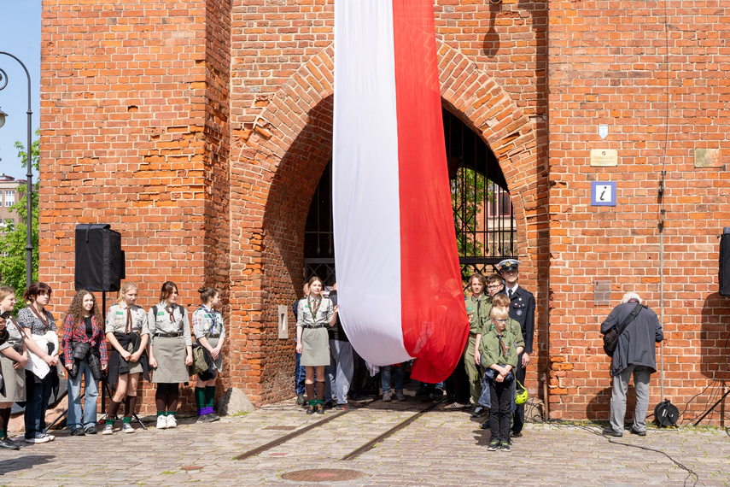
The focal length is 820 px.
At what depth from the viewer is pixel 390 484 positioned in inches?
223

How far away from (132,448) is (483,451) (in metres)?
3.07

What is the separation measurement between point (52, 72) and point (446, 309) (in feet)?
18.8

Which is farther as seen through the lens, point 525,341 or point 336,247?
point 525,341

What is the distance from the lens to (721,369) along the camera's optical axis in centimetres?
868

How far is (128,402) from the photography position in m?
8.36

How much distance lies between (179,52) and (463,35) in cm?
339

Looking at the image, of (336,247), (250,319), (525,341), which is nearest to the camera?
(336,247)

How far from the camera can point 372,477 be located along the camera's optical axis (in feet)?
19.4

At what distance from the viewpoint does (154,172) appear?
9555 millimetres

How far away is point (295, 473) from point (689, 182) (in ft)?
17.7

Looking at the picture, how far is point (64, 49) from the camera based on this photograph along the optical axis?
970cm

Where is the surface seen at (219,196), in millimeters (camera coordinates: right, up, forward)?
(-1763, 576, 9984)

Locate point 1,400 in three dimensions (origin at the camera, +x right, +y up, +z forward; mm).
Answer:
(-3184, -1371, 7195)

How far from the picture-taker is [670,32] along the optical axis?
8.95 meters

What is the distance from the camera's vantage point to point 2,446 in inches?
291

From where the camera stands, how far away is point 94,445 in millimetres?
7434

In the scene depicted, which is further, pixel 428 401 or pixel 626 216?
pixel 428 401

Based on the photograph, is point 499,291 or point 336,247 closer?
point 336,247

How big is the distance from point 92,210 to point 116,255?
1.10 metres

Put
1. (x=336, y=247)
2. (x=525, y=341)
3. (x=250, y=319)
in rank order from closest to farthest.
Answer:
(x=336, y=247)
(x=525, y=341)
(x=250, y=319)

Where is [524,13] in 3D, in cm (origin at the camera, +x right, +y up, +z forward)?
(192, 277, 988)

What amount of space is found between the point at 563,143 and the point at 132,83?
5.00 meters
